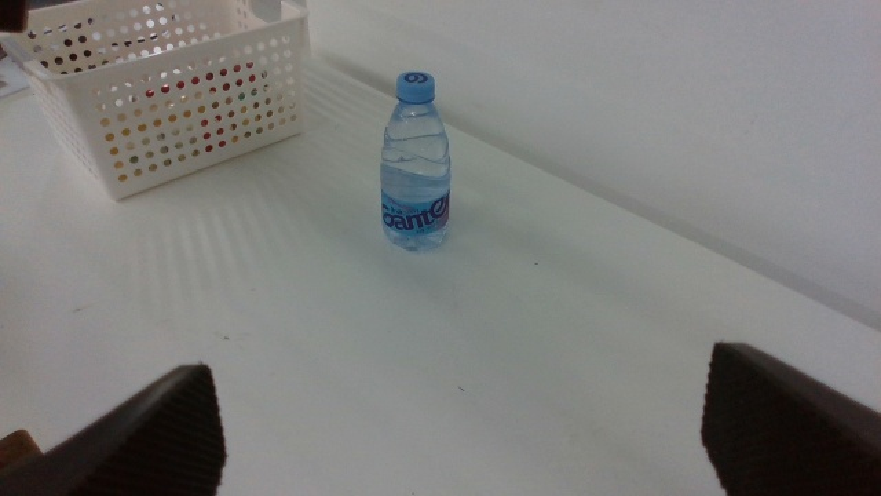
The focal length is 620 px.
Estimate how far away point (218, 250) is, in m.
0.590
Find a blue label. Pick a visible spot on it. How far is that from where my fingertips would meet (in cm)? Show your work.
Where the fingertips would meet: pixel (469, 419), depth ≈ 11.9 cm
Blue label: pixel (415, 219), depth ≈ 57.6 cm
Ahead = object depth - fingertip depth = 57.6 - 11.9 = 45.7 cm
Right of the fingertips ≈ -2.2 cm
Down from the fingertips ≈ -6.1 cm
Straight-line distance = √(ahead² + right² + down²) = √(45.7² + (-2.2)² + (-6.1)²) = 46.2 cm
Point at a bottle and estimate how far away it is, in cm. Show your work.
Pixel: (415, 170)
Edges: (381, 161), (449, 161)
Size in the image = 449 - 381 = 68 px
Actual size ≈ 6.0 cm
Distance = focal length × actual size / size in the image = 620 × 6.0 / 68 = 54.7 cm
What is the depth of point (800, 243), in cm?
61.4
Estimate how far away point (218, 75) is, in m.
0.639
